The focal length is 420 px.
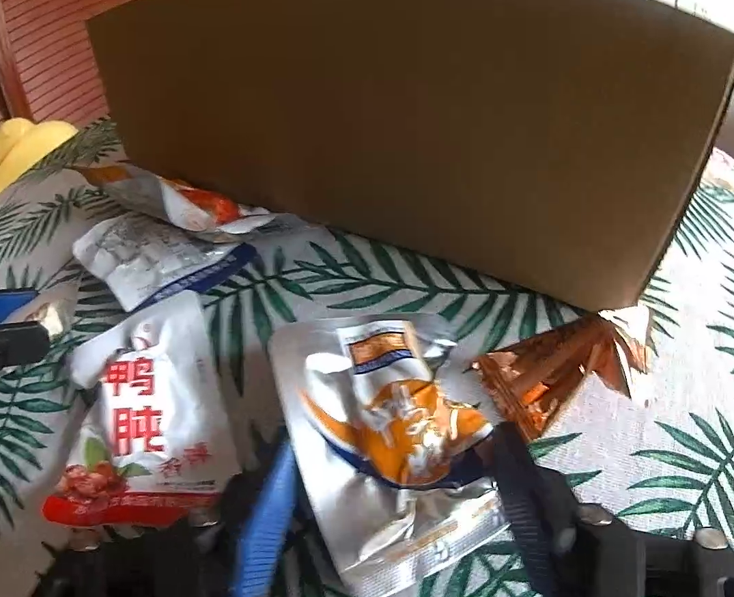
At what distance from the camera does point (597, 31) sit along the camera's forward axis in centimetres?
8.3

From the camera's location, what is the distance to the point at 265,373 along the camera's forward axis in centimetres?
14.3

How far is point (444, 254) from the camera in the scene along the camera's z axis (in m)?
0.171

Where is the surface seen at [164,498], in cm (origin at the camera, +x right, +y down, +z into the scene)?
(-5.9, 5.6, 10.0)

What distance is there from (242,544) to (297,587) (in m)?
0.040

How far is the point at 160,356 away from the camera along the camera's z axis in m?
0.136

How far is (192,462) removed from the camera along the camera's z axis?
11.8 cm

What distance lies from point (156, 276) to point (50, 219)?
0.545 ft

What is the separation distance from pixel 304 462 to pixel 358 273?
0.091 meters

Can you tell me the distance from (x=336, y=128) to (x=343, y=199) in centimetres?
3.5

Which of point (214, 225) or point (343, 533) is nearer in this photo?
point (343, 533)

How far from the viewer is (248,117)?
0.166 m

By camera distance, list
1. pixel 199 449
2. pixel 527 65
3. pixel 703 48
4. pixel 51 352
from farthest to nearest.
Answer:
pixel 51 352, pixel 199 449, pixel 527 65, pixel 703 48

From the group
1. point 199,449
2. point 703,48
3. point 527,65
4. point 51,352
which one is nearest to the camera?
point 703,48

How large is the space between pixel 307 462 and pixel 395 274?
92mm

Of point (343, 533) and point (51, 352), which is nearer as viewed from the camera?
point (343, 533)

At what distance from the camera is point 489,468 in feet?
0.318

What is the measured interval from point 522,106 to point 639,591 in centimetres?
12.4

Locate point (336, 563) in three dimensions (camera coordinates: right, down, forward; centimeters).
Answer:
(-0.9, 6.7, 9.2)

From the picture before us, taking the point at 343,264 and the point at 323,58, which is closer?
the point at 323,58

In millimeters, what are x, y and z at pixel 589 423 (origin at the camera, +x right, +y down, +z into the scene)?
(74, 41, 122)

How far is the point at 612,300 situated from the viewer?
0.142m

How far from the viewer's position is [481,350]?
14.5 cm
